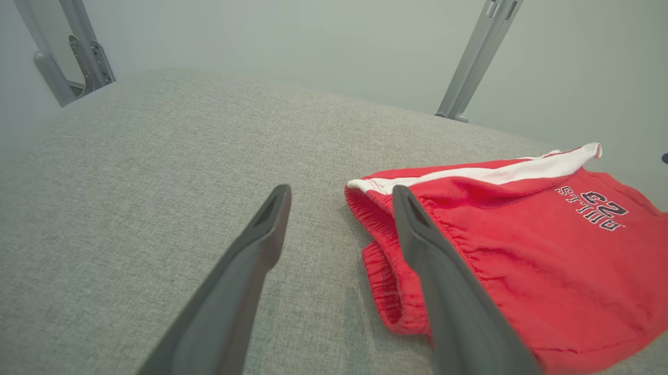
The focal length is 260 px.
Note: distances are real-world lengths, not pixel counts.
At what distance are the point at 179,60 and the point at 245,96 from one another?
21.70 inches

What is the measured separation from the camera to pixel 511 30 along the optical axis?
20.19 inches

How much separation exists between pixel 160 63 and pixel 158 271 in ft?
2.592

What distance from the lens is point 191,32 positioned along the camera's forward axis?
0.634 m

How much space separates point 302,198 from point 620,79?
76.1 cm

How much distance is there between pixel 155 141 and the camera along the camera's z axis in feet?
0.758

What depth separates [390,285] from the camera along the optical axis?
14.9 cm

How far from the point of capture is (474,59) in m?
0.558

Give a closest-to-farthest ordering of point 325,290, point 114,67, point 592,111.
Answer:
point 325,290, point 592,111, point 114,67

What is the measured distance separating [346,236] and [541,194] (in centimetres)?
19.2

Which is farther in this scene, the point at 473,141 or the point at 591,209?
the point at 473,141

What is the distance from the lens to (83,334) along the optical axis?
12.3 cm

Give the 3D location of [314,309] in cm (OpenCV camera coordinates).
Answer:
(-1.3, 7.7, 14.7)

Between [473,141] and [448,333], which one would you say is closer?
[448,333]

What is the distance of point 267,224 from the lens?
0.082 meters

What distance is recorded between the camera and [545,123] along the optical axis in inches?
24.74

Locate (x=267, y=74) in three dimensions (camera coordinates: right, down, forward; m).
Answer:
(-0.183, -0.279, 0.673)

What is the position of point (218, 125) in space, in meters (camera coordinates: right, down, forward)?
(-0.121, -0.055, 0.259)

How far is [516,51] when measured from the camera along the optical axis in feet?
1.765

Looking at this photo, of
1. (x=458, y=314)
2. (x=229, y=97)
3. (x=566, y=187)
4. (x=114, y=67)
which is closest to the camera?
(x=458, y=314)

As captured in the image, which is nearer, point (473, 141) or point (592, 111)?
point (473, 141)

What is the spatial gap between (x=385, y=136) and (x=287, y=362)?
0.226 meters

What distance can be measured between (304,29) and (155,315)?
61.4 cm
